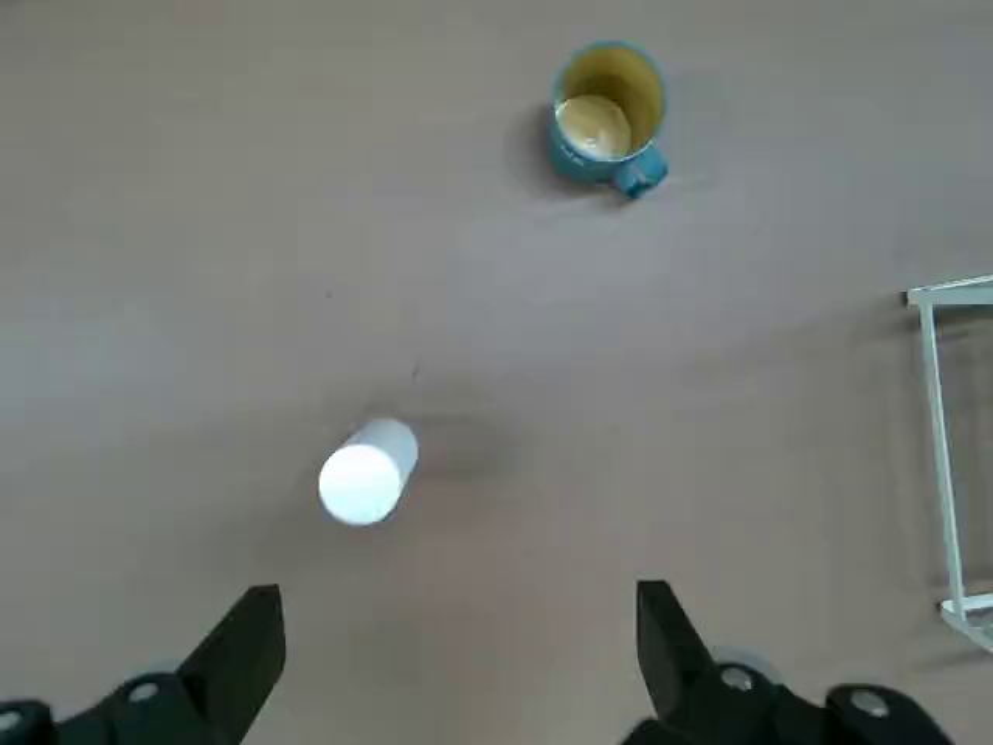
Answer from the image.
Can you confirm the white lid at pixel (360, 485) lies to the right of the end effector? True or false? false
After a 500 mm push forward along its pointing axis, is the end effector still shy of the white lid at pixel (360, 485)? True or false? false
